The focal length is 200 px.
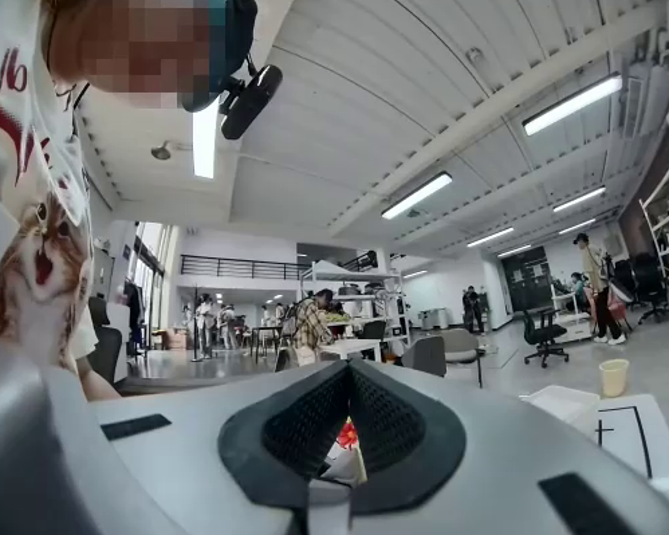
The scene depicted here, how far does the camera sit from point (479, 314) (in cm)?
423.1

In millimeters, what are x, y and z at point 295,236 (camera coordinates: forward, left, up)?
(4052, 791, 621)

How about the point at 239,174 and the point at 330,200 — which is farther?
the point at 330,200

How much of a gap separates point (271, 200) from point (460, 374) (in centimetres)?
397.7

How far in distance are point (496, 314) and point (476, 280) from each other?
1100 mm

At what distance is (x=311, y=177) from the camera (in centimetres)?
267.6

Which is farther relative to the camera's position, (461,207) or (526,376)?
(461,207)

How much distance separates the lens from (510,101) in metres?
1.164

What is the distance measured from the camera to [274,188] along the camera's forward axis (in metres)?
2.822

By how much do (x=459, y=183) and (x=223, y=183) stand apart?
3.538 m

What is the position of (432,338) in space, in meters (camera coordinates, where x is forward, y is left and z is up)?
(1.673, -0.884, -0.657)

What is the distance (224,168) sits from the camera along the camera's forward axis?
2.086 metres

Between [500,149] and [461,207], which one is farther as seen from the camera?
[461,207]

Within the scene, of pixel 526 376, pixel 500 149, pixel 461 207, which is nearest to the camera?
pixel 526 376

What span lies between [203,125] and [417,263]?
15.726 feet

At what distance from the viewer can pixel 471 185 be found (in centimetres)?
289.0

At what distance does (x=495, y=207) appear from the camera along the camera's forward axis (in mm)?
3523

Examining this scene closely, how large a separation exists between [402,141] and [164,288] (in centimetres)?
790.1

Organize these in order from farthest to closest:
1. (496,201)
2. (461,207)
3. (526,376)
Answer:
(461,207), (496,201), (526,376)

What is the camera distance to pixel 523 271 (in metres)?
4.067

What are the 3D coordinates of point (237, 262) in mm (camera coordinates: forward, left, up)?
(5343, 2661, 137)

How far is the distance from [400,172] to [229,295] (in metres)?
5.212

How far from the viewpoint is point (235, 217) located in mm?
3364
